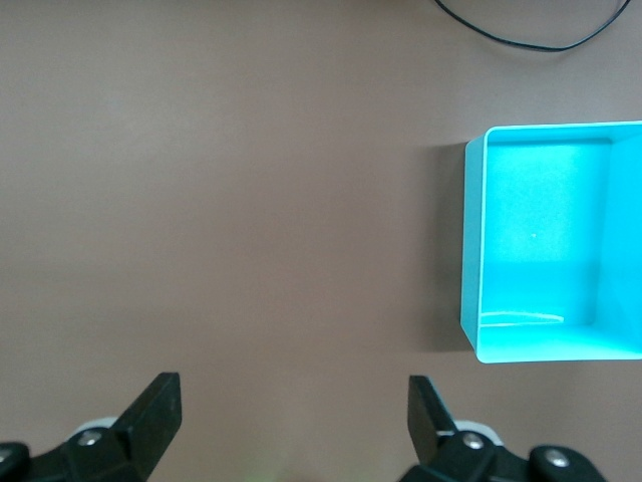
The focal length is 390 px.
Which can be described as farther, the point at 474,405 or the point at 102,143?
the point at 474,405

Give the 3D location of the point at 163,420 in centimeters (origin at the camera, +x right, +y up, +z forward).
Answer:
(-5.6, -6.2, 13.4)

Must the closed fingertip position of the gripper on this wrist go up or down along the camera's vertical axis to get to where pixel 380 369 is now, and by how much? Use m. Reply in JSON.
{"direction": "down", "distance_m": 0.153}

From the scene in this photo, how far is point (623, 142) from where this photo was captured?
0.57m

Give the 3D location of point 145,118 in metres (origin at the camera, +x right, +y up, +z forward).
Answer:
(-0.271, 0.189, 0.589)

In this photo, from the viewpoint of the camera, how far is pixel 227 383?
66.1 centimetres

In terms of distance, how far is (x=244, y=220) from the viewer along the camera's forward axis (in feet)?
2.01

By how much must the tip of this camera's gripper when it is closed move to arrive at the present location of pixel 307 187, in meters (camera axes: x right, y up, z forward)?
(-0.014, 0.145, 0.439)

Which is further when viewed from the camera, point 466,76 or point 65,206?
point 65,206

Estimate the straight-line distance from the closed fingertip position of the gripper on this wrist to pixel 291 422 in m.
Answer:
0.57

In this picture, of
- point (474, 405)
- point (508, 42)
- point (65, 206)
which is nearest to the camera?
point (508, 42)

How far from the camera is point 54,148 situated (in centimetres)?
59.8

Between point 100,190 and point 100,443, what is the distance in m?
0.60

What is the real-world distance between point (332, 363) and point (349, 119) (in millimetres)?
394

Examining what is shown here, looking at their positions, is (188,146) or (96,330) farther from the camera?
(96,330)

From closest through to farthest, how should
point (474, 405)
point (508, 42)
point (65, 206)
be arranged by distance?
point (508, 42) < point (65, 206) < point (474, 405)

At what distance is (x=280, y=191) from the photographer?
60.5 cm

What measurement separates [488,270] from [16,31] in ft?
2.63

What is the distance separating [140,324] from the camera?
64.5cm

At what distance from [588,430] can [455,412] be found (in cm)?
23.4

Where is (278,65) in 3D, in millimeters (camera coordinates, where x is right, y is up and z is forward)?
(-67, 262, 573)

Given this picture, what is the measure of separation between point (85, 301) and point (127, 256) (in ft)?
0.36

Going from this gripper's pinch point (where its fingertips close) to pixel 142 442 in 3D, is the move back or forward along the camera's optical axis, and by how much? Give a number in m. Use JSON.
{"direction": "back", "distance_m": 0.045}

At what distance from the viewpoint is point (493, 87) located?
1.884ft

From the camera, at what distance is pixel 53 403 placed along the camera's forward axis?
2.206 feet

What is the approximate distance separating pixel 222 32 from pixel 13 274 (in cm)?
51.6

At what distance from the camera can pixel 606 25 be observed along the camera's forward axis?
1.826 ft
